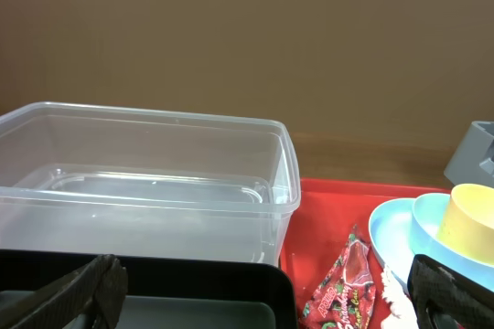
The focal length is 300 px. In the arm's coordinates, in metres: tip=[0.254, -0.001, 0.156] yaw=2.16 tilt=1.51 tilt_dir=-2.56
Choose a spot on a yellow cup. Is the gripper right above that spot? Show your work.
Yellow cup: at (491, 224)
Going straight down, the gripper lands: below the picture
Error right in the picture ~ 0.227 m
Error up in the picture ~ 0.150 m
Picture right, in the arm's axes = (cos(yaw), sin(yaw)) = (cos(2.16), sin(2.16)) = (-0.556, 0.831)
Picture up, in the arm's axes = (-sin(yaw), cos(yaw)) = (-0.831, -0.556)
Move = error right * picture right + error up * picture up = 0.227 * (-0.556, 0.831) + 0.150 * (-0.831, -0.556) = (-0.251, 0.105) m
Target = tip + move = (0.254, -0.001) + (-0.251, 0.105) = (0.003, 0.104) m
Length of the move = sqrt((-0.251)**2 + 0.105**2) = 0.272 m
Lined up (within 0.02 m)? 0.272 >= 0.02, so no
